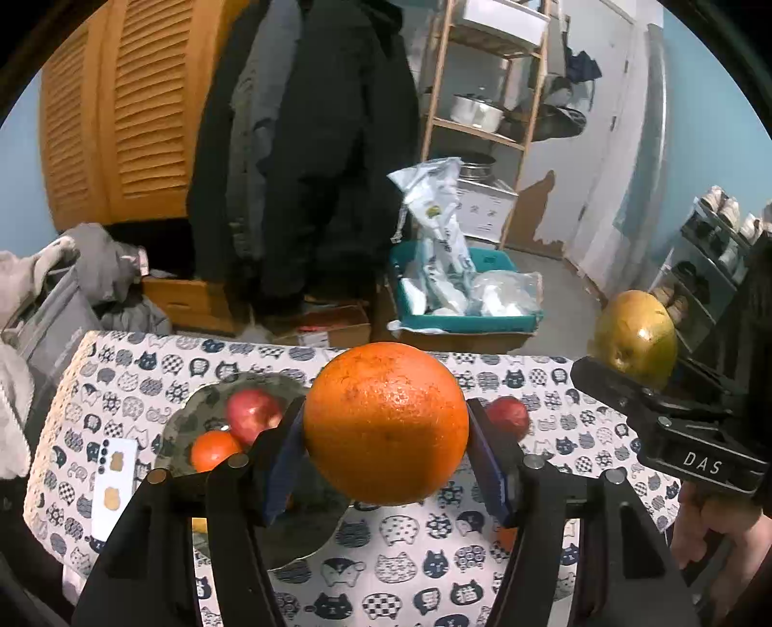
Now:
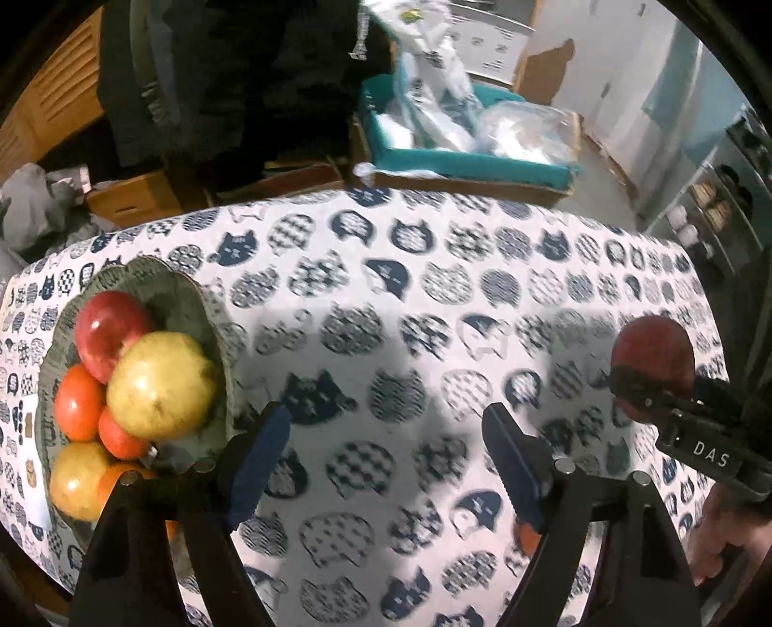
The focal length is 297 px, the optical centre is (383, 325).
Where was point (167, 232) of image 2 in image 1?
[276, 356]
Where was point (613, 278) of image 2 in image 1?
[556, 393]
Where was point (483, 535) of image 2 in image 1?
[475, 536]
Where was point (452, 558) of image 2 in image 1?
[459, 548]
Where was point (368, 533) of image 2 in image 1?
[414, 526]
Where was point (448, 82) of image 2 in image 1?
[453, 260]
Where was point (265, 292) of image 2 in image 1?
hidden
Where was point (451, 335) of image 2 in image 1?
hidden
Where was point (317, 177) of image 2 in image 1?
[348, 317]
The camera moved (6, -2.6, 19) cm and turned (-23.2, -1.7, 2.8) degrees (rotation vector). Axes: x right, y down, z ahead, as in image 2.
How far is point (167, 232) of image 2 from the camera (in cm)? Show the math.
In image 1: (276, 356)
Lens distortion: too large to triangulate
Estimated depth ≈ 21.6 cm
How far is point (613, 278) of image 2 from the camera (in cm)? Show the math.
In image 1: (556, 393)
Lens distortion: too large to triangulate
Estimated depth ≈ 26.2 cm
